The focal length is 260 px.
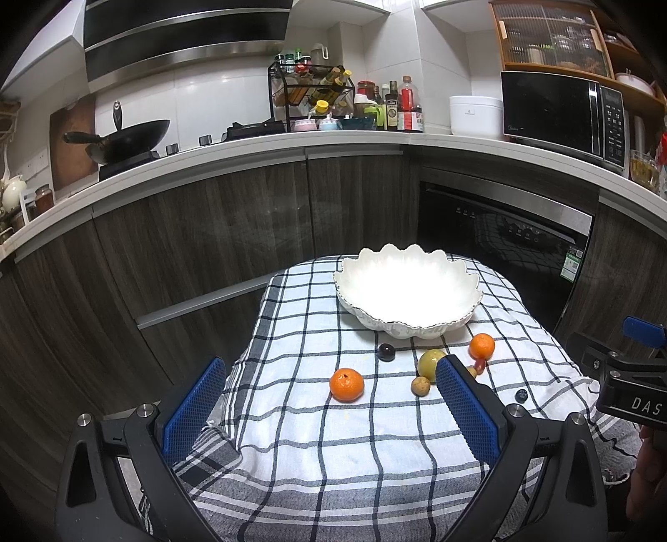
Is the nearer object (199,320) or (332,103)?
(199,320)

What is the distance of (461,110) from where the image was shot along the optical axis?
723 millimetres

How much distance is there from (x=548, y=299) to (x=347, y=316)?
0.553 meters

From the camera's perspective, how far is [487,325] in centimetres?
41.5

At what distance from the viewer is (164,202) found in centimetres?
49.5

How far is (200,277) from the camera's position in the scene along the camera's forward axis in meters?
0.630

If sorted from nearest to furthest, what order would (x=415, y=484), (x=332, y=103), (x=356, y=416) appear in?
(x=415, y=484) < (x=356, y=416) < (x=332, y=103)

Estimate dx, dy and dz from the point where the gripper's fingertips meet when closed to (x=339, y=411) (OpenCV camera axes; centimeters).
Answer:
(1.2, 13.1, 17.4)

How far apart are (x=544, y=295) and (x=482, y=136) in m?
0.603

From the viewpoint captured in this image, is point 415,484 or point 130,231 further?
point 130,231

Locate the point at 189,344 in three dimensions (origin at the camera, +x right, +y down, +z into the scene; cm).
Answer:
(-43.1, 18.4, 68.5)

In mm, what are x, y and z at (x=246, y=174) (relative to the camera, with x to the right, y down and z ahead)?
(-208, -273, 573)

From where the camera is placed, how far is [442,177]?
27.88 inches

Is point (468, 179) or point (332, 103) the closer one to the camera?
point (468, 179)

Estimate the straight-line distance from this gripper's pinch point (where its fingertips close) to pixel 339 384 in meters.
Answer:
0.207

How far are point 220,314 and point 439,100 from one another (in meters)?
1.157

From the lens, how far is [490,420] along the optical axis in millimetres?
62

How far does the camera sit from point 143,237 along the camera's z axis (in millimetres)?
499

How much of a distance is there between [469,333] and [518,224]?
1.211 feet

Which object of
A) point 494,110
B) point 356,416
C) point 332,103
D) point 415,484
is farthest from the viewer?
point 332,103

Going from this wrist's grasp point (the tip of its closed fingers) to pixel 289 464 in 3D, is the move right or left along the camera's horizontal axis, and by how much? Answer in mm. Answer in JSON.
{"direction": "left", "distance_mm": 46}

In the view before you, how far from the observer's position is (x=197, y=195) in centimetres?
53.5

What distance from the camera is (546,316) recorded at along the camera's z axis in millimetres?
514

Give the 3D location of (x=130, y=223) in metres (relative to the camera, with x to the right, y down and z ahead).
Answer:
(-0.482, -0.147, 0.466)

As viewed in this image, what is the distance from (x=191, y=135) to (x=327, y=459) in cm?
119.3

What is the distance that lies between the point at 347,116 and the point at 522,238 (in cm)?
83.1

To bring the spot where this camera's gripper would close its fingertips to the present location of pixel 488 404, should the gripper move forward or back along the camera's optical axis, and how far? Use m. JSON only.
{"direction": "back", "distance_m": 0.062}
